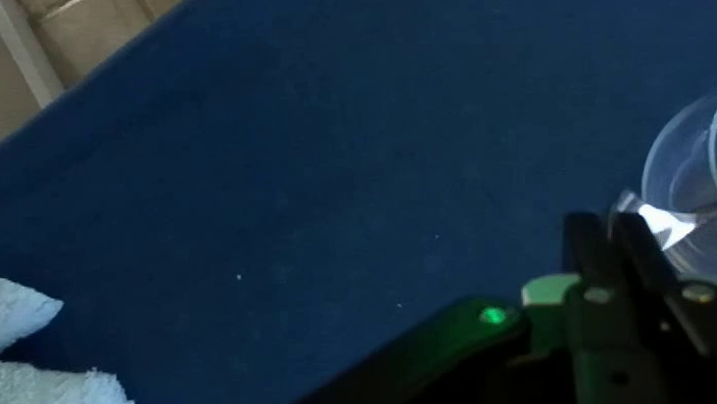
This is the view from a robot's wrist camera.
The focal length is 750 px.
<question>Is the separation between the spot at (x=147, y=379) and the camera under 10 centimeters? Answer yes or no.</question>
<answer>No</answer>
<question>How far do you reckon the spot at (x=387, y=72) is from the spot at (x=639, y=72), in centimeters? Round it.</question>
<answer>12 centimeters</answer>
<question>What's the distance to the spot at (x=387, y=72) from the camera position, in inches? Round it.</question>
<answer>14 inches</answer>
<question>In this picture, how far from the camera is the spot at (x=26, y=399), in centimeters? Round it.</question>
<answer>33 centimeters</answer>
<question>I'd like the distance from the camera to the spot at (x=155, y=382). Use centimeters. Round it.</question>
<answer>37 centimeters</answer>
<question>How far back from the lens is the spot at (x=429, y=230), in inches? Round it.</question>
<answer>14 inches</answer>
